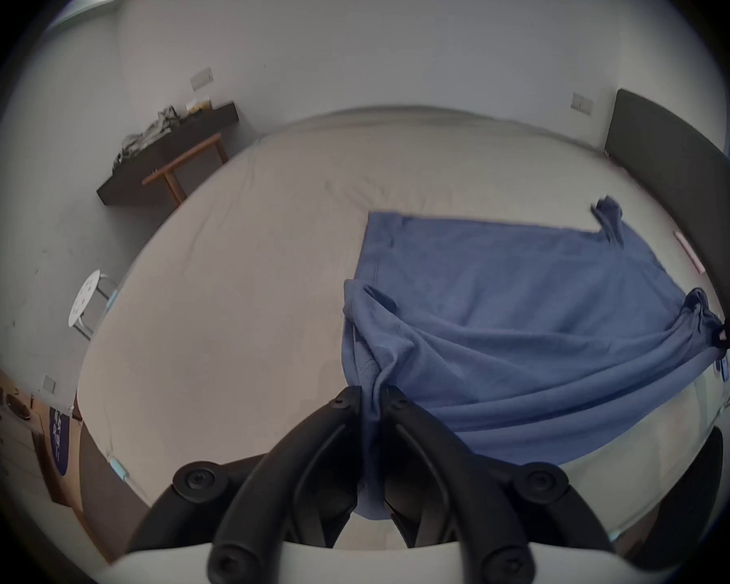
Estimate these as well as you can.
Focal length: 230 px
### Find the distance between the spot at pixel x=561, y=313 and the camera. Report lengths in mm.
185 mm

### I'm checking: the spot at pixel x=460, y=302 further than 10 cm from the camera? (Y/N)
Y

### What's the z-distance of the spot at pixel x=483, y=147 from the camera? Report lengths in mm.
544 mm

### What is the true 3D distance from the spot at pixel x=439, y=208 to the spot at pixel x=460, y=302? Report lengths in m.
0.209 m

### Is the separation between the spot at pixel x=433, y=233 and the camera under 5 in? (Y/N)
N

